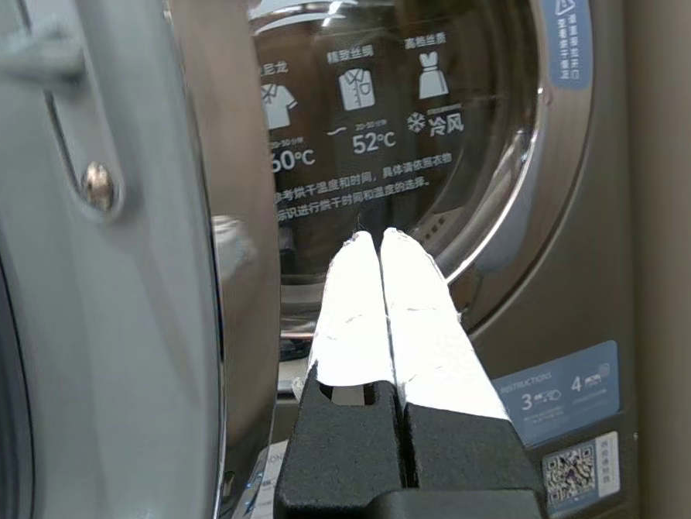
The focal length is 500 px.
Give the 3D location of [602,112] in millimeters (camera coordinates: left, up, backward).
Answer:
(-244, 140, -485)

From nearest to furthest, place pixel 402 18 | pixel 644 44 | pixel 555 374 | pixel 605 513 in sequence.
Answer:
pixel 402 18
pixel 644 44
pixel 555 374
pixel 605 513

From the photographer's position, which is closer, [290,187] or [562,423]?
[290,187]

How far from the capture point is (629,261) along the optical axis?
1.767 ft

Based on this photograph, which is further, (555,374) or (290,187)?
(555,374)

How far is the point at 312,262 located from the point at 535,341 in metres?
0.252

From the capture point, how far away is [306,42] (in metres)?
0.403

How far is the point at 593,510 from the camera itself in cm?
60.7

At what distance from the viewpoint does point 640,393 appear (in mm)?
592

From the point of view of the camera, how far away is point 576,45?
1.476 feet

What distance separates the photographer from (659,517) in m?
0.633

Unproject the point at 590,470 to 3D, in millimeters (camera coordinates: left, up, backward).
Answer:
(-285, -246, -587)

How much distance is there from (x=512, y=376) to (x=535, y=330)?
0.177 feet

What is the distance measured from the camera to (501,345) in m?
0.514

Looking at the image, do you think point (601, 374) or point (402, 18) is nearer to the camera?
point (402, 18)

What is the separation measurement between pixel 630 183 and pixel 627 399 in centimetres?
24.8

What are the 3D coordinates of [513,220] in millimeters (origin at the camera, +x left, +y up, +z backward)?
(-159, 37, -484)

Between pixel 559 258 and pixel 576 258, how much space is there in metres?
0.021

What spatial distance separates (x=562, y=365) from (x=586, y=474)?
152 mm

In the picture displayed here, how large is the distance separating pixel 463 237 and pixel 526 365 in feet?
0.522

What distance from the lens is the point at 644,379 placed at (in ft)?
1.904

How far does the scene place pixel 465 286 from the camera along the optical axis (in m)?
0.489

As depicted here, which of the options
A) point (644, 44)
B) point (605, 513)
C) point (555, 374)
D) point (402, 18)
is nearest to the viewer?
point (402, 18)
